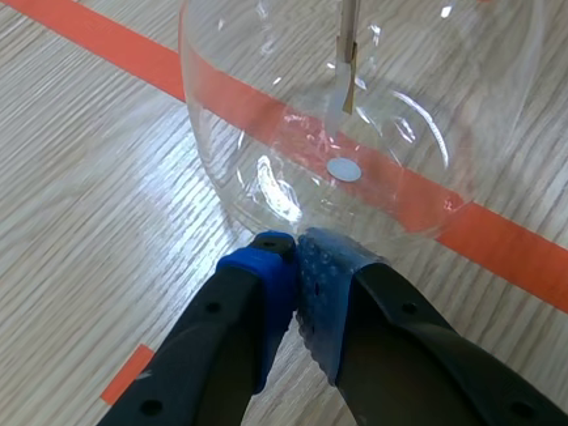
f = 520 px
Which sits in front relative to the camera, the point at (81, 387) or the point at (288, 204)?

The point at (81, 387)

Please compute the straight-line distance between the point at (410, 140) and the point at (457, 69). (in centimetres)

4.1 cm

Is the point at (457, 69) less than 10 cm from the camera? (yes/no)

No

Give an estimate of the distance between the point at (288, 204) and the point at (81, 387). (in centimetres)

10.2 cm

